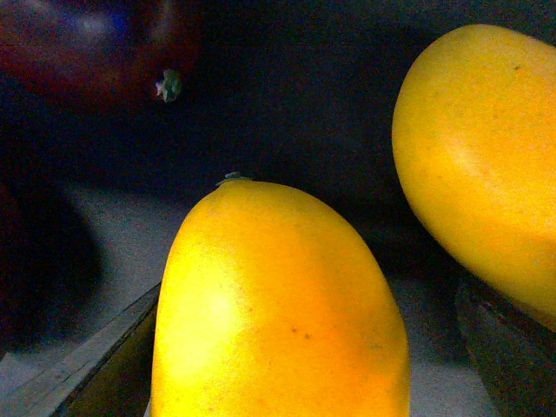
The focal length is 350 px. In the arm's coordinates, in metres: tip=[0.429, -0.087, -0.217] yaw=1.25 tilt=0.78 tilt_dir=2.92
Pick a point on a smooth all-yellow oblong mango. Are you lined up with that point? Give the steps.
Smooth all-yellow oblong mango: pixel (279, 319)
Going straight down, the gripper lands at: (305, 290)
Error right in the picture ≈ -0.004 m
Error up in the picture ≈ -0.007 m
Picture right, in the arm's axes = (cos(yaw), sin(yaw)) = (cos(1.25), sin(1.25)) = (0.315, 0.949)
Picture up, in the arm's axes = (-sin(yaw), cos(yaw)) = (-0.949, 0.315)
Move = error right × picture right + error up × picture up = -0.004 × (0.315, 0.949) + (-0.007) × (-0.949, 0.315) = (0.005, -0.006) m
Goal = tip + move = (0.429, -0.087) + (0.005, -0.006) = (0.434, -0.093) m
Length of the move = √(0.005² + (-0.006)²) = 0.008 m
Lined up (within 0.02 m)? 0.008 < 0.02, so yes
